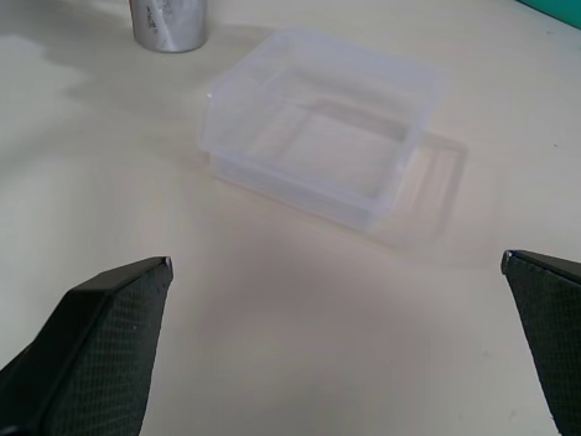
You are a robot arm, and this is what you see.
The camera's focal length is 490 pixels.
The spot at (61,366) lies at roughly 62 mm from the camera.
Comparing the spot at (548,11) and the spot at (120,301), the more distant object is the spot at (548,11).
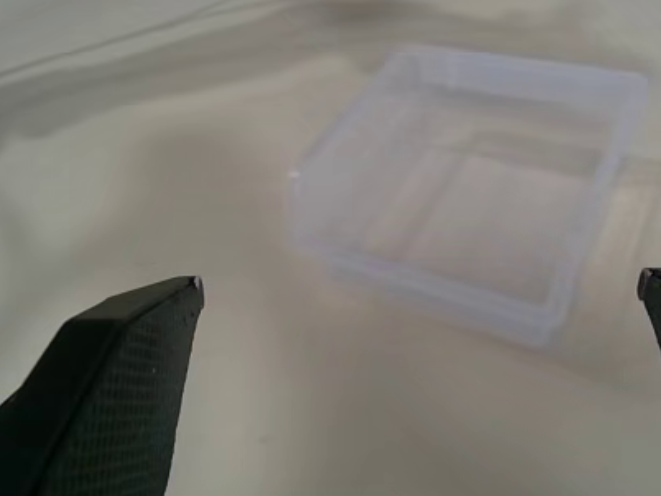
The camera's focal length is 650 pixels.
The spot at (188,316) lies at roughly 101 mm from the camera.
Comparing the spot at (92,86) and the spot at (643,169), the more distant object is the spot at (92,86).
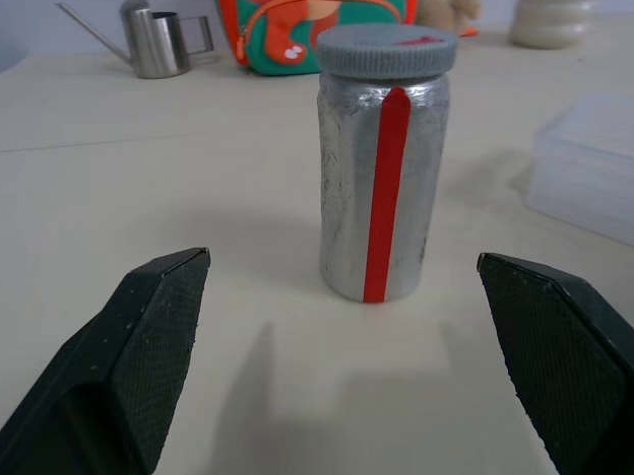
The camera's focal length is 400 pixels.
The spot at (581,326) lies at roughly 66 mm from the camera.
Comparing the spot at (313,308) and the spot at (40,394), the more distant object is the spot at (313,308).
